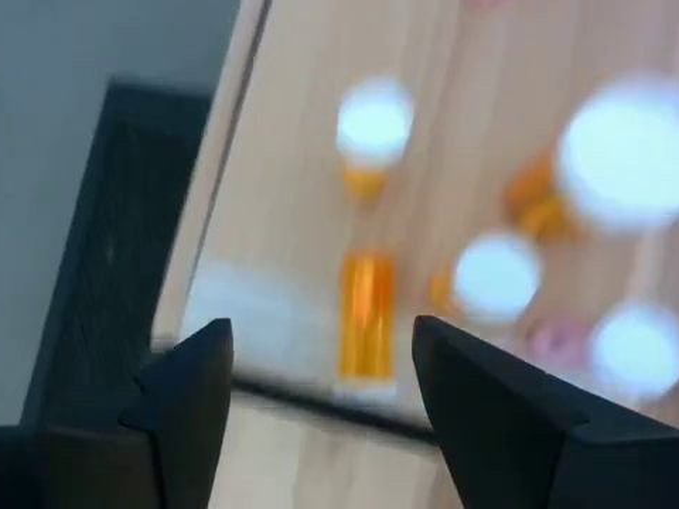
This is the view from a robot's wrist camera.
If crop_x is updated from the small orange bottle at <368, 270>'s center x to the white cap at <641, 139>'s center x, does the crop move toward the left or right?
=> Right
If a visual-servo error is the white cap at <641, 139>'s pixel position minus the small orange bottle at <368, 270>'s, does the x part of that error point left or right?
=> Right
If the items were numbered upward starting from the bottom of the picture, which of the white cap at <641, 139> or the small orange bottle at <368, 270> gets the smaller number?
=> The small orange bottle
